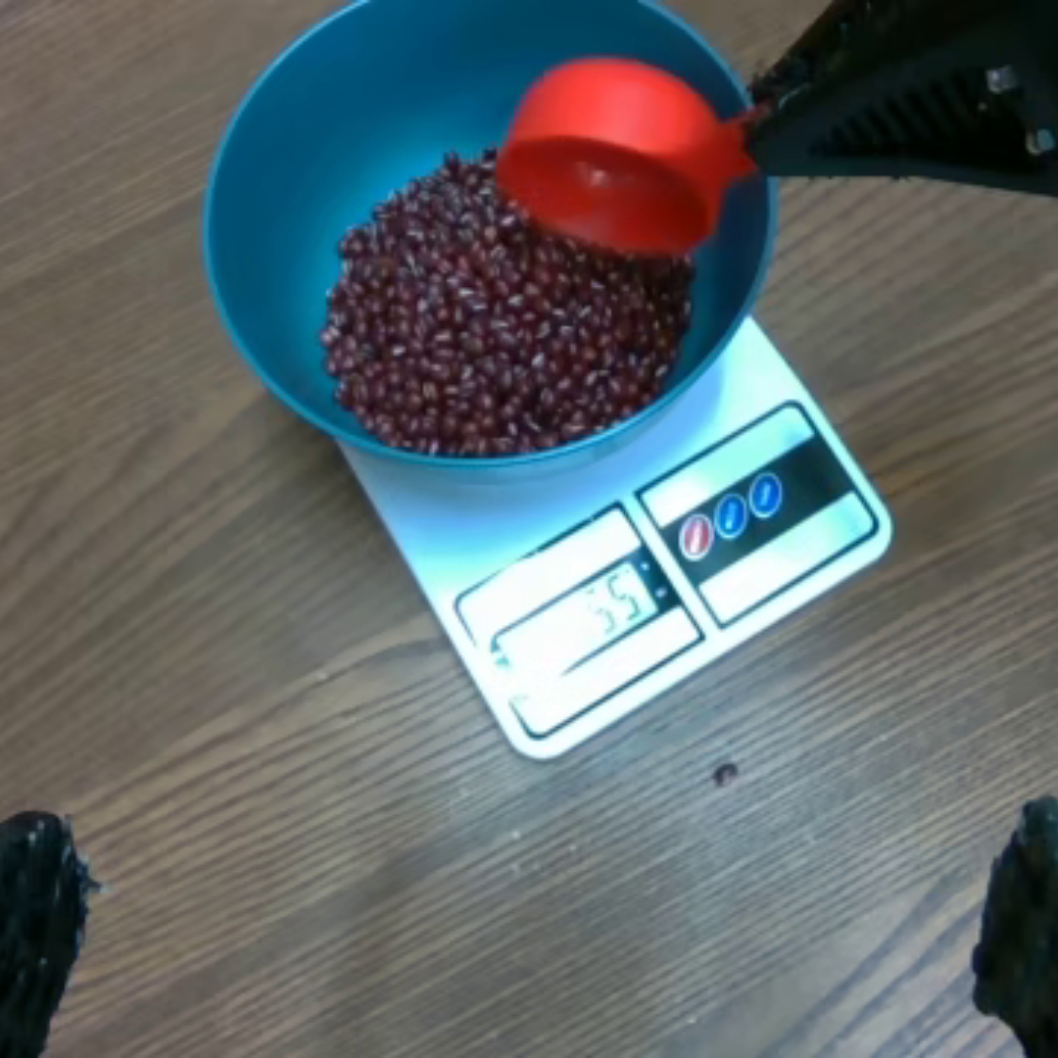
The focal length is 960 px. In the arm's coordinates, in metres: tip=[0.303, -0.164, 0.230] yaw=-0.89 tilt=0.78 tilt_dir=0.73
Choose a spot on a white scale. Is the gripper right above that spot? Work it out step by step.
White scale: at (606, 571)
Spot straight below the gripper: (578, 855)
Gap right in the picture ≈ 0.010 m
Gap up in the picture ≈ 0.092 m
Picture right, in the arm's axes = (cos(yaw), sin(yaw)) = (cos(-0.89), sin(-0.89)) = (0.629, -0.777)
Picture up, in the arm's axes = (-sin(yaw), cos(yaw)) = (0.777, 0.629)
Move = gap right × picture right + gap up × picture up = 0.010 × (0.629, -0.777) + 0.092 × (0.777, 0.629) = (0.078, 0.050) m
Target = tip + move = (0.303, -0.164) + (0.078, 0.050) = (0.381, -0.114) m
Distance to move = √(0.078² + 0.050²) = 0.093 m
Lined up (within 0.02 m)? 0.093 ≥ 0.02, so no
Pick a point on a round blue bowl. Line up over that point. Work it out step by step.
Round blue bowl: at (398, 86)
Spot straight below the gripper: (578, 855)
Gap right in the picture ≈ -0.059 m
Gap up in the picture ≈ 0.246 m
Picture right, in the arm's axes = (cos(yaw), sin(yaw)) = (cos(-0.89), sin(-0.89)) = (0.629, -0.777)
Picture up, in the arm's axes = (-sin(yaw), cos(yaw)) = (0.777, 0.629)
Move = gap right × picture right + gap up × picture up = -0.059 × (0.629, -0.777) + 0.246 × (0.777, 0.629) = (0.154, 0.201) m
Target = tip + move = (0.303, -0.164) + (0.154, 0.201) = (0.457, 0.037) m
Distance to move = √(0.154² + 0.201²) = 0.253 m
Lined up before the move (within 0.02 m)? 0.253 ≥ 0.02, so no
